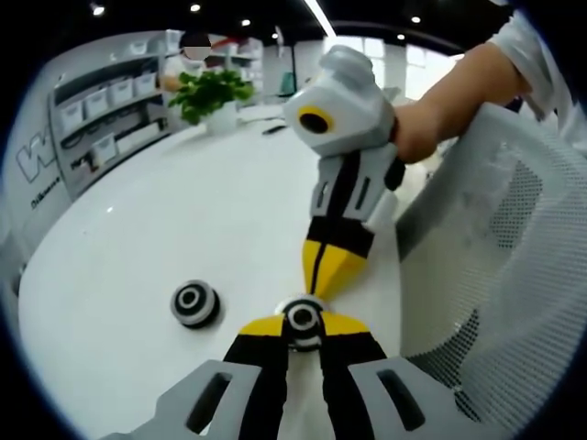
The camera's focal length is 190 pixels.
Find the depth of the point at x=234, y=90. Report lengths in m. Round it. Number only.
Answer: 0.58
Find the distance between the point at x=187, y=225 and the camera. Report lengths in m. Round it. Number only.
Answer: 0.23
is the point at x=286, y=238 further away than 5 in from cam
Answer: Yes
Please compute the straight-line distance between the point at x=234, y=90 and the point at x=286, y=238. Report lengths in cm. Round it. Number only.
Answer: 68
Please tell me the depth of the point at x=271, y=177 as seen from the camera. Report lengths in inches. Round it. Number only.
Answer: 13
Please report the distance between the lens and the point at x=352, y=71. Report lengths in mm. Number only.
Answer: 99
